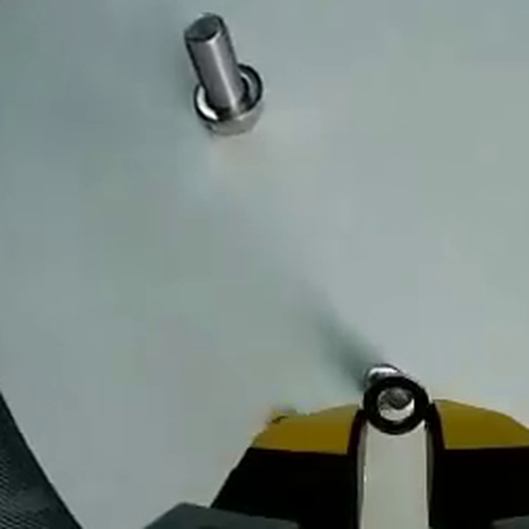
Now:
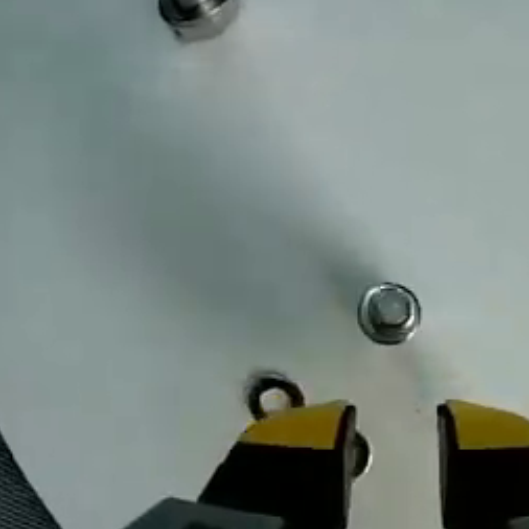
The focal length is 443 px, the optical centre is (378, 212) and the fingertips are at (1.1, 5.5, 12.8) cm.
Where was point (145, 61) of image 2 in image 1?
[173, 145]
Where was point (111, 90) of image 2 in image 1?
[144, 169]
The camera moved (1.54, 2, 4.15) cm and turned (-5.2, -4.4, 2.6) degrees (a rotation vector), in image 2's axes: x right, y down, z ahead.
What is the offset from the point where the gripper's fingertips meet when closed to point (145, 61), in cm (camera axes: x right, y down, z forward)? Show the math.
Match in image 1: (173, 145)
Lens distortion: too large to triangulate
Depth: about 17.2 cm
Right of the camera: about -10.6 cm
Down from the camera: about -6.8 cm
Offset = (right, down, depth) - fingertips = (-10.6, -6.8, 17.2) - (1.1, 5.5, 12.8) = (-11.7, -12.3, 4.4) cm
Is that point where the fingertips would close? no
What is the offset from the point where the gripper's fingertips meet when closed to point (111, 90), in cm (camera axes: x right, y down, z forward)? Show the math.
Match in image 1: (144, 169)
Lens distortion: too large to triangulate
Depth: about 16.9 cm
Right of the camera: about -12.1 cm
Down from the camera: about -5.5 cm
Offset = (right, down, depth) - fingertips = (-12.1, -5.5, 16.9) - (1.1, 5.5, 12.8) = (-13.2, -11.0, 4.1) cm
Is that point where the fingertips would close? no
